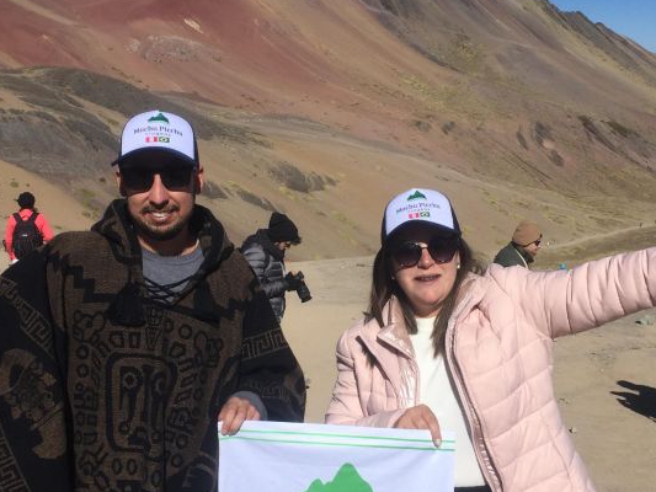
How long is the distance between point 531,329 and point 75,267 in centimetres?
135

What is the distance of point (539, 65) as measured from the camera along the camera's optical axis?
68.1m

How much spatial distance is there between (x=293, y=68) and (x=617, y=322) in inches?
1835

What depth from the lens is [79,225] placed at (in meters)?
19.8

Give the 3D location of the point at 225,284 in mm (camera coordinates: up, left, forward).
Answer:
(-121, 318, 2479)

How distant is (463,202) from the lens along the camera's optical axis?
30.6m

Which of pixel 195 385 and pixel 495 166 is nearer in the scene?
pixel 195 385

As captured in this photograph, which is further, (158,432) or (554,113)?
(554,113)

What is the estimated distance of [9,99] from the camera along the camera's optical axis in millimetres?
25104

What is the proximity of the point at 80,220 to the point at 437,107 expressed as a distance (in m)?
37.7

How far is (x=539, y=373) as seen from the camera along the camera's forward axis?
86.5 inches

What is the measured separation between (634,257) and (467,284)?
47 centimetres

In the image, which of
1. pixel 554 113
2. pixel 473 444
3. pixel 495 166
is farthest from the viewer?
pixel 554 113

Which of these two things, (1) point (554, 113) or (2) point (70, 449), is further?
(1) point (554, 113)

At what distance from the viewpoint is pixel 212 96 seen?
47892mm

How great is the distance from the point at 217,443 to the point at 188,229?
0.67 m

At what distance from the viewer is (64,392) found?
234 centimetres

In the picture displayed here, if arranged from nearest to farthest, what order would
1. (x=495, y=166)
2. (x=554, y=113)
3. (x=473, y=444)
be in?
1. (x=473, y=444)
2. (x=495, y=166)
3. (x=554, y=113)

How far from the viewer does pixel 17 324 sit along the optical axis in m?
2.29

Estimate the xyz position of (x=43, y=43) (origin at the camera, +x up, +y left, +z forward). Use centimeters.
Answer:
(1259, 1764, 4951)

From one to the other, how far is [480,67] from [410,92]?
11956mm

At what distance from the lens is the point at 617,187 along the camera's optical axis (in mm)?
50346

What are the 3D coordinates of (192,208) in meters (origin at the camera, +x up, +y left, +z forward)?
(0.12, 0.42, 2.50)
